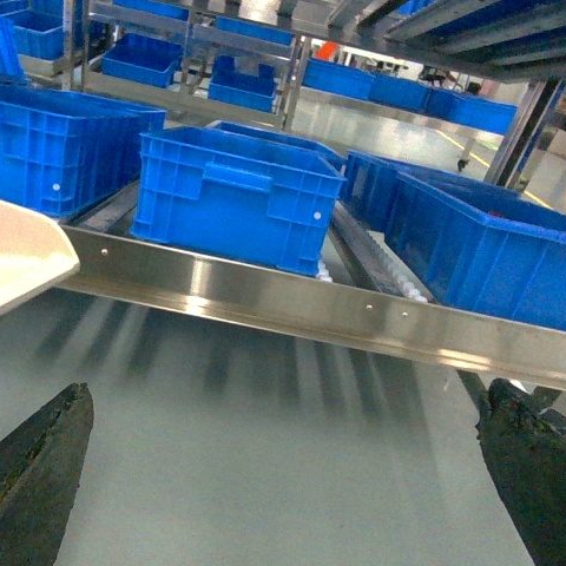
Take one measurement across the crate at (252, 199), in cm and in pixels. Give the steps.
Physical size: about 29.1 cm
Endpoints: (141, 175), (329, 217)
Apparent size = sqrt((329 - 141)^2 + (217 - 175)^2) = 193 px
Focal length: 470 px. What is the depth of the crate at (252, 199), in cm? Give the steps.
Distance from the camera = focal length * physical size / apparent size = 470 * 29.1 / 193 = 70.9 cm
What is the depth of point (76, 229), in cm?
67.3
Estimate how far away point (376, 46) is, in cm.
135.4
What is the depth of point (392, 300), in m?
0.715
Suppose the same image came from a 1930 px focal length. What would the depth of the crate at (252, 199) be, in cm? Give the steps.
Distance from the camera = focal length * physical size / apparent size = 1930 * 29.1 / 193 = 291.0 cm
